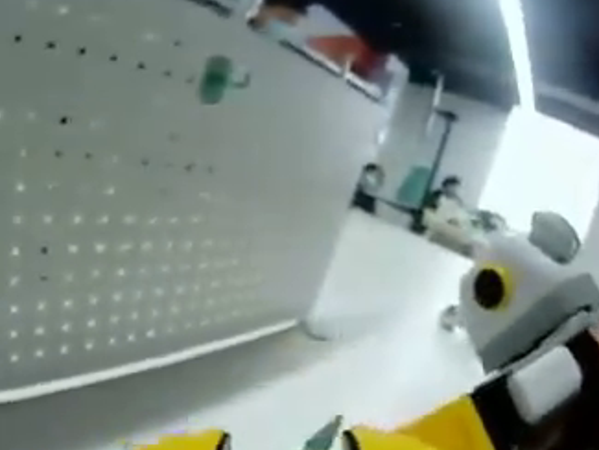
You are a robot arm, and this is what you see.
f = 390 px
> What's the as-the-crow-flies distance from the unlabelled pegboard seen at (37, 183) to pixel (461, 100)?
544.7 cm
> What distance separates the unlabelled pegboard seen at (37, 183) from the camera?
24.0 cm
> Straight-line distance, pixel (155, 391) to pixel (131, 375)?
3.5 cm
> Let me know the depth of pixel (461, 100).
483.3 cm
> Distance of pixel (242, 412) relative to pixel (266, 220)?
22.3 cm
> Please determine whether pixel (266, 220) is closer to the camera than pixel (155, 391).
No
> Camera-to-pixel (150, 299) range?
37.0 cm
